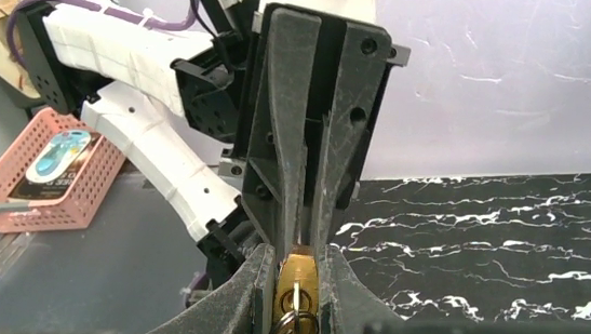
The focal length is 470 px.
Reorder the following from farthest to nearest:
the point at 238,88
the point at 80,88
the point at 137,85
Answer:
1. the point at 80,88
2. the point at 137,85
3. the point at 238,88

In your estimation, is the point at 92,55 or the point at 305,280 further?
the point at 92,55

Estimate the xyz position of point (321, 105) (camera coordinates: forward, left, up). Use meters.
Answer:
(0.222, -0.012, 0.029)

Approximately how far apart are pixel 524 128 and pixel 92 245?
731mm

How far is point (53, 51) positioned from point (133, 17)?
10.6cm

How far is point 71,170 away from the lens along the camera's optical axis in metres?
0.905

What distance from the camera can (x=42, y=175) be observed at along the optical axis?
2.956ft

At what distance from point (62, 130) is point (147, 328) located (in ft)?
1.910

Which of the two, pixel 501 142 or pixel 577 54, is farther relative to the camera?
pixel 501 142

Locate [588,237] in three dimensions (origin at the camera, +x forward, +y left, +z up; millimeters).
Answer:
(585, -385, -92)

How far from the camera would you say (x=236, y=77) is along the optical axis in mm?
338

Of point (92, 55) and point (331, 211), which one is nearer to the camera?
point (331, 211)

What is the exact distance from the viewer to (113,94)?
0.528 meters

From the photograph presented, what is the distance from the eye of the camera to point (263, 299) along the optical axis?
3.94 inches

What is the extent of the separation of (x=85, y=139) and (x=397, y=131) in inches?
24.37

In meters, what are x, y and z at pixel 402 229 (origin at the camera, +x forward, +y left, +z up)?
(0.671, -0.156, -0.091)

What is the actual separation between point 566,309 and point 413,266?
188mm

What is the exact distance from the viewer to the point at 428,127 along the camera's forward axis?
0.760 m

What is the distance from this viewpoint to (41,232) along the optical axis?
2.813 ft

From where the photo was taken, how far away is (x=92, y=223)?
2.787 feet

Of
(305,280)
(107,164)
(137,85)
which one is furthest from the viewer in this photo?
(107,164)

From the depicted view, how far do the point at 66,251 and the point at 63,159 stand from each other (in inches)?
8.21

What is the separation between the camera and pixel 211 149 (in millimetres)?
858
